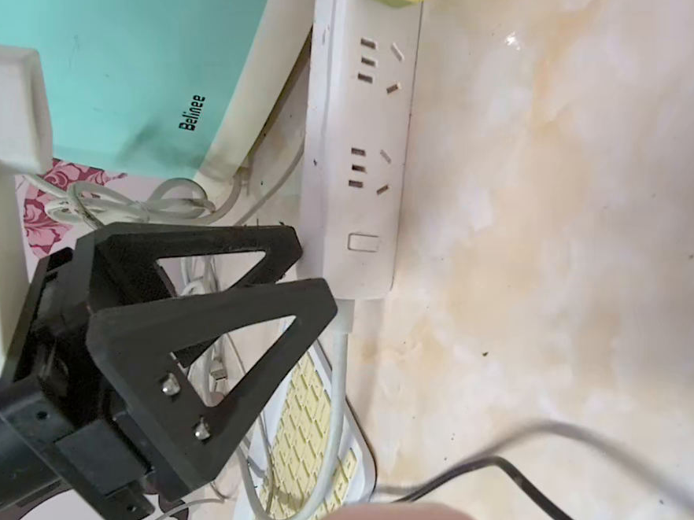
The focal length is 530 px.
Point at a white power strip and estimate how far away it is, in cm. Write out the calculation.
Pixel: (366, 34)
Endpoints: (309, 88), (412, 96)
Size in pixels = sqrt((412 - 309)^2 + (96 - 88)^2) = 103 px
Actual size ≈ 4.5 cm
Distance from the camera = focal length * actual size / size in pixels = 530 * 4.5 / 103 = 23.2 cm
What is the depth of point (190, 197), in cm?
45.6
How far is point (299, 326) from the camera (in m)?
0.200
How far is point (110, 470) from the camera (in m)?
0.176
